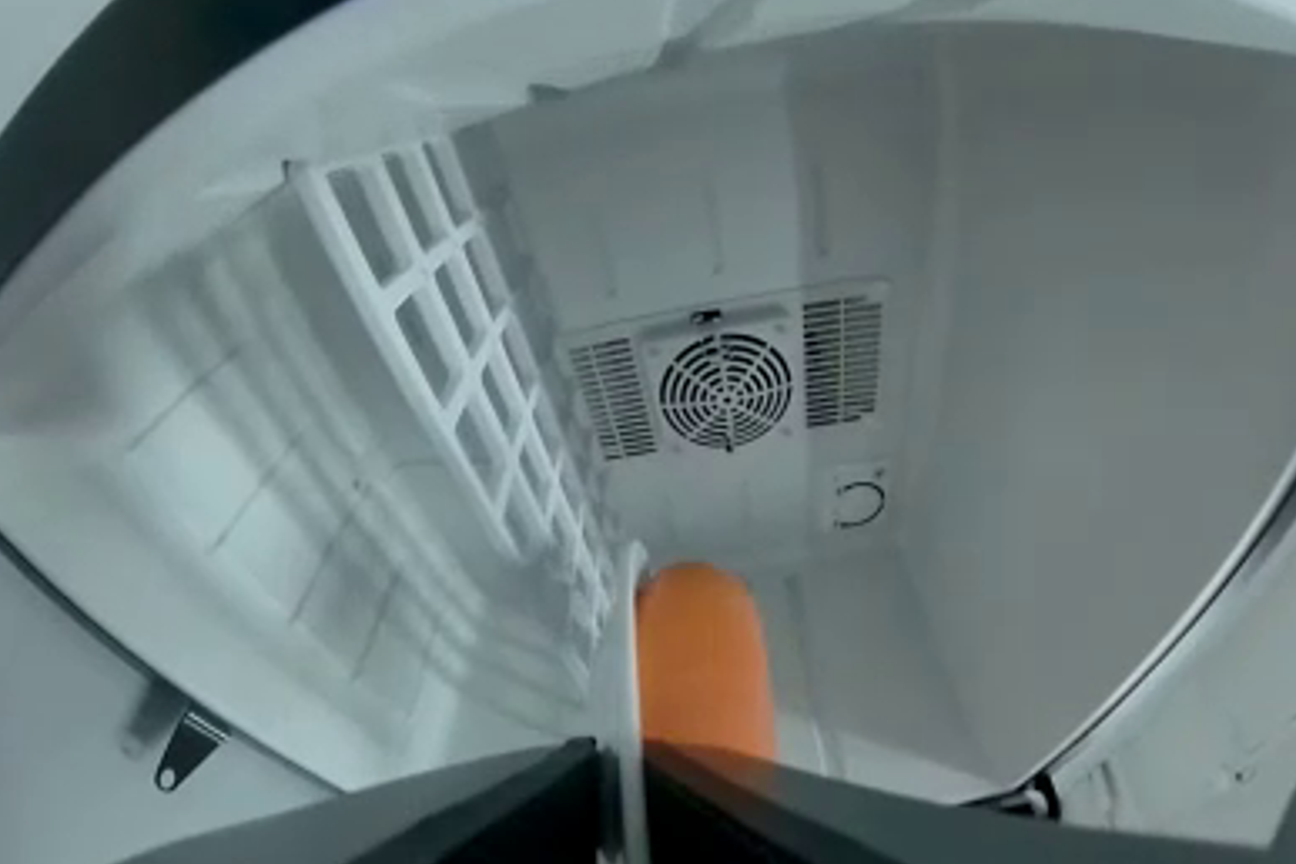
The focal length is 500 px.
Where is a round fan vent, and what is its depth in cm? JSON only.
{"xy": [728, 383], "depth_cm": 29.7}
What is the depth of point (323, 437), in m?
0.295
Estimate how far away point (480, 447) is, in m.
0.158
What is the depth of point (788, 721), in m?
0.309
